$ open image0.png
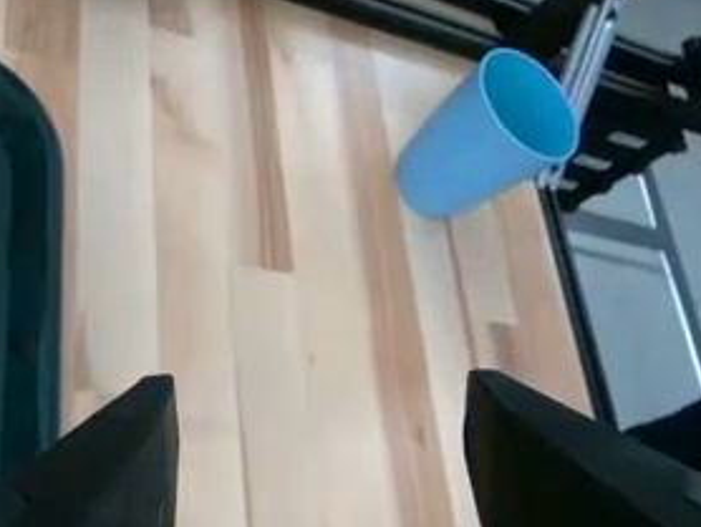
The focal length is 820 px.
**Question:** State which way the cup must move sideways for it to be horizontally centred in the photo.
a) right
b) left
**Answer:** b) left

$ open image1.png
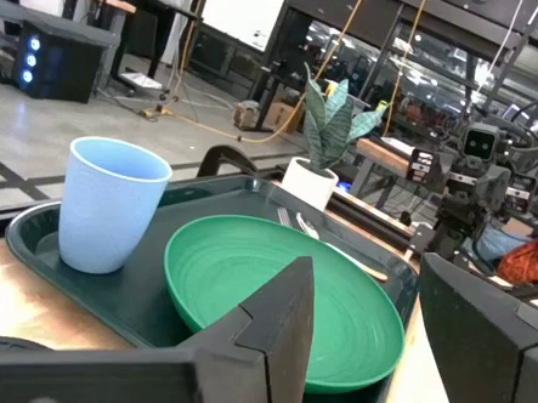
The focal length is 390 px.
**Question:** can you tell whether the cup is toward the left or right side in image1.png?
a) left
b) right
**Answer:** a) left

